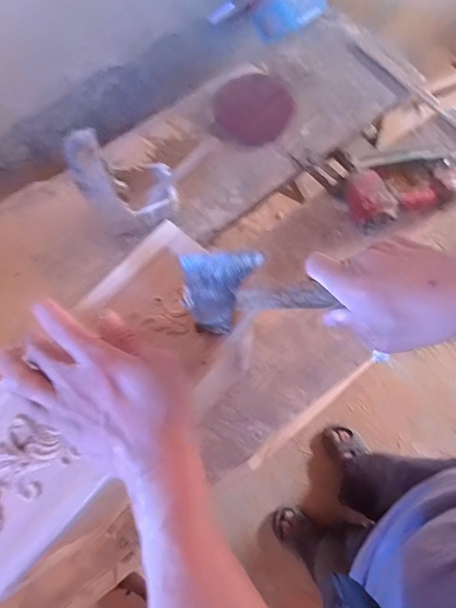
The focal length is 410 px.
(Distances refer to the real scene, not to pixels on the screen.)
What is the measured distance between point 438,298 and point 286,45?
0.837 m

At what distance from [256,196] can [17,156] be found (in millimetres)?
549

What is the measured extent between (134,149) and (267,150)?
277 mm

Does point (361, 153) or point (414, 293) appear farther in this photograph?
point (361, 153)

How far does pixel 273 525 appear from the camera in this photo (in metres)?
1.237

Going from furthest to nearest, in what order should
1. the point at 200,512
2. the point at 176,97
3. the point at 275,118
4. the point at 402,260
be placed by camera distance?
the point at 176,97
the point at 275,118
the point at 402,260
the point at 200,512

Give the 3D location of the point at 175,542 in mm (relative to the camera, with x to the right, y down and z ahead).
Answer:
(-33, 149, 253)

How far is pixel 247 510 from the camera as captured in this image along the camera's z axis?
1289 mm

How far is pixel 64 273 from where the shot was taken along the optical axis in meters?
0.777

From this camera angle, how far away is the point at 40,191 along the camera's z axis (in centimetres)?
82.7

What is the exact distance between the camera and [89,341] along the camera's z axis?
0.303m

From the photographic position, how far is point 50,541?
1.059ft

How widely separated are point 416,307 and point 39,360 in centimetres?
28.4

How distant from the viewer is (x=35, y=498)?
12.84 inches

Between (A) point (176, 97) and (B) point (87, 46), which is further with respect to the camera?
(A) point (176, 97)

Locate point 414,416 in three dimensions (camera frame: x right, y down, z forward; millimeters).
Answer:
(612, 369, 1341)

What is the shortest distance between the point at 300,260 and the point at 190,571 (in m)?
0.597

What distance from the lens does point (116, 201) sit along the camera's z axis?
66.8 cm

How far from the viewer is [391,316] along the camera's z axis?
30.1cm

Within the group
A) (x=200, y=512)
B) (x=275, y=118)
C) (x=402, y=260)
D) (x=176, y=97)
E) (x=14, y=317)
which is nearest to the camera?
(x=200, y=512)

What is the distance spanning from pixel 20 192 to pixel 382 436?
1.242 meters

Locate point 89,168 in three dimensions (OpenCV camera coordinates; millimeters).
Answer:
(-212, -207, 620)

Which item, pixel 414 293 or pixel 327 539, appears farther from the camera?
pixel 327 539
